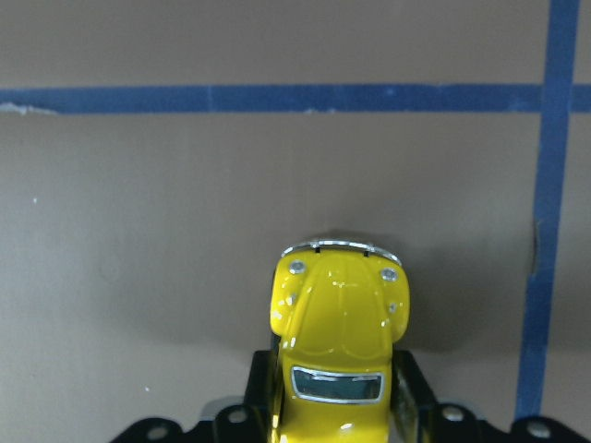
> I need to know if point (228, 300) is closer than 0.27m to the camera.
yes
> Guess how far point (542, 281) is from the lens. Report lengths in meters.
roughly 0.161m
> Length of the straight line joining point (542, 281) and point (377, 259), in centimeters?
roughly 6.6cm
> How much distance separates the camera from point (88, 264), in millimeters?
roughly 167mm
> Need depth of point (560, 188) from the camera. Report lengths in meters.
roughly 0.155m
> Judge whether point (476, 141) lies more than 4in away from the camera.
yes
